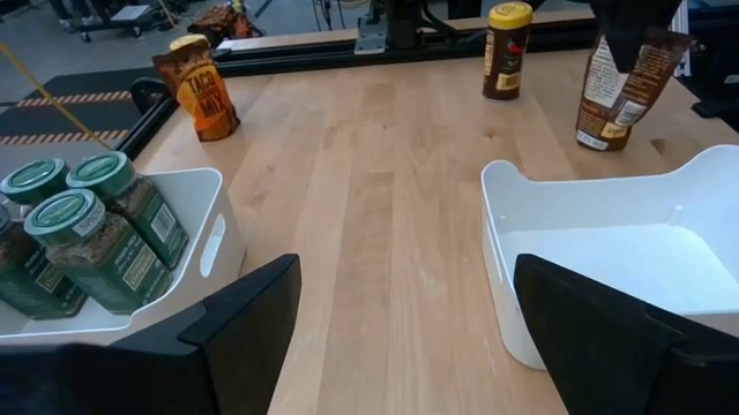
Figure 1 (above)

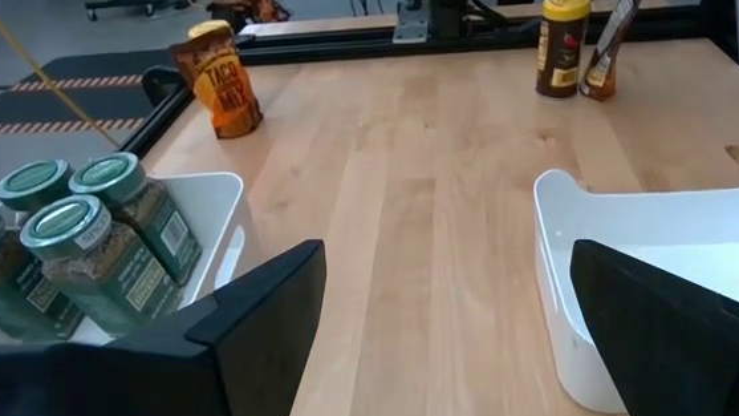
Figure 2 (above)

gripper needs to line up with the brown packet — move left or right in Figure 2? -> Right
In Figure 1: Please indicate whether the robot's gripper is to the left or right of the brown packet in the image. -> Left
